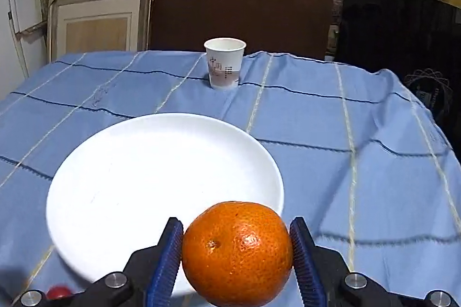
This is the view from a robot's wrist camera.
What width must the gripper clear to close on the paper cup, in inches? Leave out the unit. 2.3
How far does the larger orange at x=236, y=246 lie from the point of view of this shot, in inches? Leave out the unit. 3.8
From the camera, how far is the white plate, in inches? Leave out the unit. 14.0
